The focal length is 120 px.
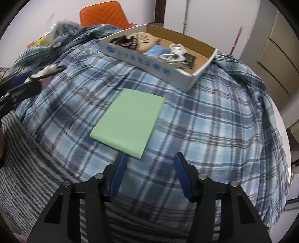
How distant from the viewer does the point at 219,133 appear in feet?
0.488

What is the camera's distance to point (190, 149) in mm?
137

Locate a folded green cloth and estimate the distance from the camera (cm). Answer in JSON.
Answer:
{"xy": [129, 120], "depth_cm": 14.4}

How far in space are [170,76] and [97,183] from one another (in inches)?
6.95

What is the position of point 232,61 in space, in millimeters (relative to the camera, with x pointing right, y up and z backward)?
(221, 169, -207)

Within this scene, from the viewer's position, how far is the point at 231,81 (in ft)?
0.718

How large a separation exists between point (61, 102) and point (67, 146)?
0.095 m

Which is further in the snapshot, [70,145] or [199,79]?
[199,79]

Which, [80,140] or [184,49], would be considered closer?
[80,140]

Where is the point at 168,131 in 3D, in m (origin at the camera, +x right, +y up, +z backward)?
(0.025, -0.008, -0.148)

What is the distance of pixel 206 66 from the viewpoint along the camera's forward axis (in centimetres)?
16.8

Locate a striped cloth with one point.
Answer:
(28, 158)

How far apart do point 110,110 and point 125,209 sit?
0.418 feet

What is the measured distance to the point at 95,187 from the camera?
63 millimetres

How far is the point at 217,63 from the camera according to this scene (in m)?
0.240

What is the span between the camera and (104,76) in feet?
0.616

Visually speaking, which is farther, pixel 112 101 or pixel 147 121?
pixel 112 101

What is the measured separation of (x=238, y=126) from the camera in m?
0.156

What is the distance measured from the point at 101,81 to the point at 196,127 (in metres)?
0.169
